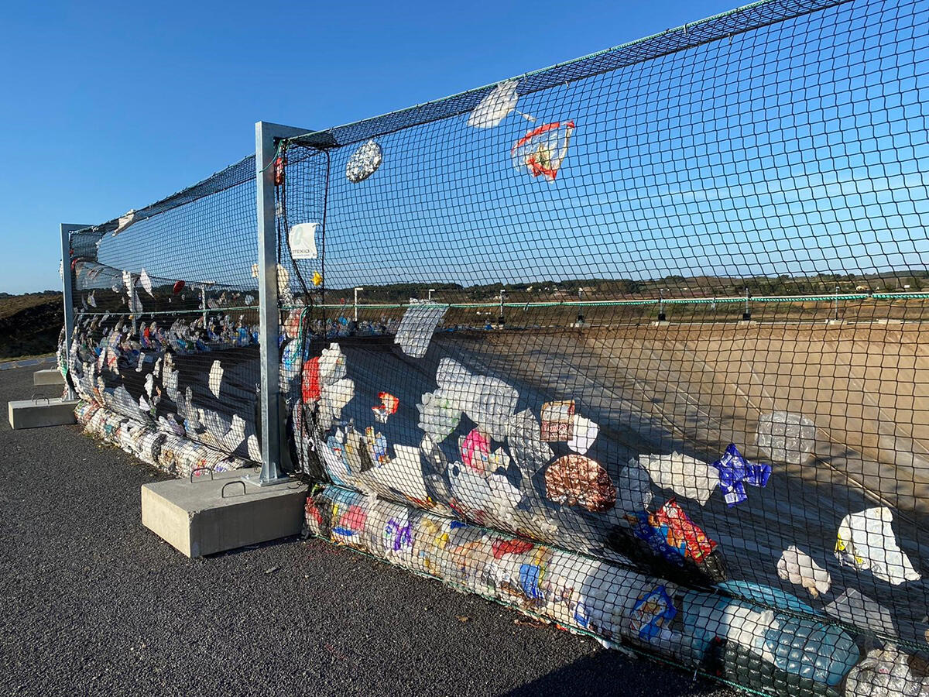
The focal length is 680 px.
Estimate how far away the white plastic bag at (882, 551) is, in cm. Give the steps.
Endpoints: (842, 519), (920, 578)
True span ≈ 35.1 cm
Span in pixels = √((920 − 842)² + (578 − 519)²) = 98 px
Distance = focal length × true span / span in pixels = 680 × 35.1 / 98 = 243.6 cm
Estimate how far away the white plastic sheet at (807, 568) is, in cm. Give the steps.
Endpoints: (780, 557), (828, 591)
True span ≈ 22.8 cm
Span in pixels = √((828 − 780)² + (591 − 557)²) = 59 px
Distance = focal length × true span / span in pixels = 680 × 22.8 / 59 = 262.8 cm
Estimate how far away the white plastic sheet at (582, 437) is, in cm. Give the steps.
Endpoints: (588, 418), (575, 452)
True span ≈ 16.5 cm
Span in pixels = √((588 − 575)² + (452 − 418)²) = 36 px
Distance = focal length × true span / span in pixels = 680 × 16.5 / 36 = 311.7 cm
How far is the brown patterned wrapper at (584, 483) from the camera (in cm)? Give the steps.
Endpoints: (545, 487), (615, 487)
True span ≈ 32.1 cm
Span in pixels = 615 − 545 = 70 px
Distance = focal length × true span / span in pixels = 680 × 32.1 / 70 = 311.8 cm
